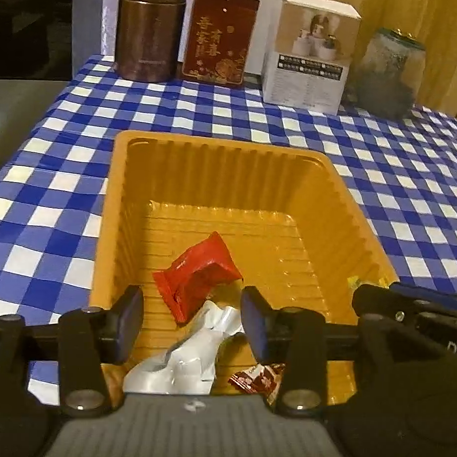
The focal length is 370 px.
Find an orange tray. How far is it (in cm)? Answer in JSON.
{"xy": [295, 232], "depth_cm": 36.3}
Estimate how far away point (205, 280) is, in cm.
26.7
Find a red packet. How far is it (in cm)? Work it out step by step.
Location: (204, 266)
Edge pixels: (164, 301), (230, 255)
Size in the image = √((230 − 164)² + (301 − 255)²) = 80 px
Actual size ≈ 6.0 cm
Distance from the camera = focal length × actual size ÷ size in the image = 370 × 6.0 ÷ 80 = 27.8 cm
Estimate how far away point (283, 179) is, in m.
0.368
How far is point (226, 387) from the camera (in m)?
0.228
